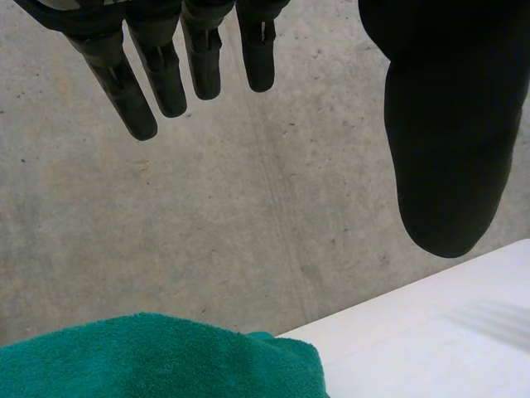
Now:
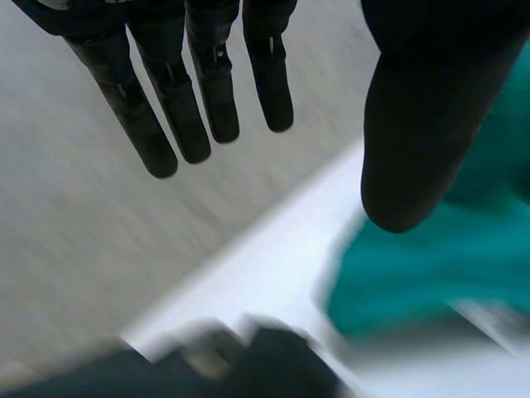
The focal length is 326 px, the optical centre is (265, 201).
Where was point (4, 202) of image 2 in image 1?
[156, 209]
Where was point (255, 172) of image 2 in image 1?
[373, 248]
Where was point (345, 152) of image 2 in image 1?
[476, 256]
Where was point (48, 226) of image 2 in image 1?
[180, 240]
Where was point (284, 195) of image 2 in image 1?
[396, 280]
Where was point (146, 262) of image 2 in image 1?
[246, 301]
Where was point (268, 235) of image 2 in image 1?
[373, 320]
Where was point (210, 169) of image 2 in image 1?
[331, 232]
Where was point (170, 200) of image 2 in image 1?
[286, 250]
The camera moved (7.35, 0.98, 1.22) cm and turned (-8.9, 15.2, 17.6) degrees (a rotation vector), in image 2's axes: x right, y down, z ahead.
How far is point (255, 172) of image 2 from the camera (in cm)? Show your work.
Match in image 1: (373, 248)
Lens distortion: small
Without the rotation = (373, 248) rotated by (8.9, -15.2, -17.6) degrees = (285, 176)
Disparity in x = 285 - 255 = 30 px
Pixels from centre = 285 - 265 = 20 px
Depth = (focal length * move right - pixels from centre * move ahead) / disparity = (326 * 7.35 - 20 * 1.22) / 30 = (2396.1 - 24.4) / 30 = 2371.7 / 30 = 79.1 cm
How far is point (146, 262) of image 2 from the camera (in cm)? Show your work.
Match in image 1: (246, 301)
Lens distortion: small
Without the rotation = (246, 301) rotated by (8.9, -15.2, -17.6) degrees = (184, 265)
Disparity in x = 184 - 146 = 38 px
Pixels from centre = 184 - 265 = -81 px
Depth = (focal length * move right - pixels from centre * move ahead) / disparity = (326 * 7.35 - (-81) * 1.22) / 38 = (2396.1 - (-98.82)) / 38 = 2494.92 / 38 = 65.7 cm
